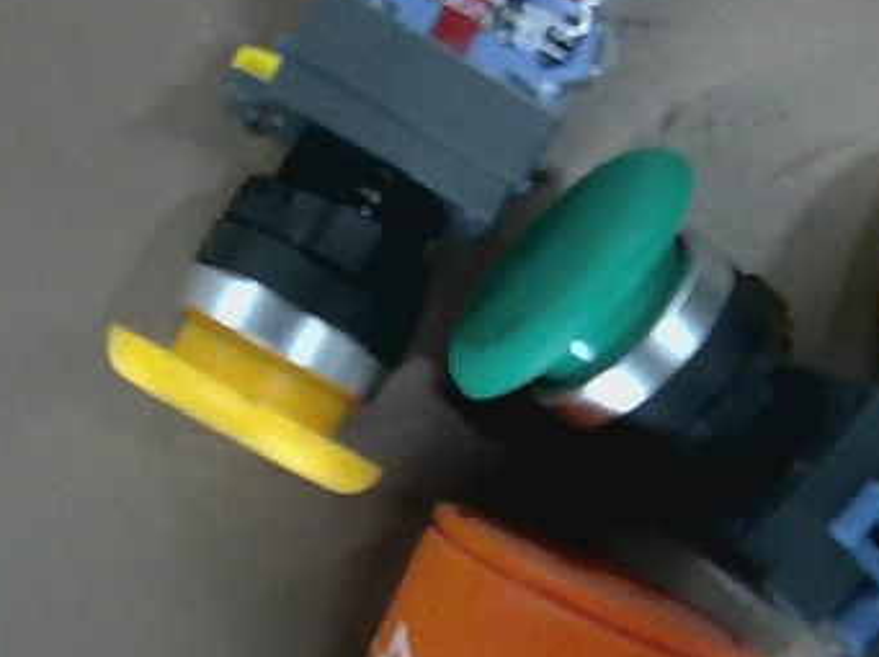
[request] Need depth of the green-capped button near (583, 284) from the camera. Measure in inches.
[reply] 5.3 in.
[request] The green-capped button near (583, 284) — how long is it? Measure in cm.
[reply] 3.6 cm.
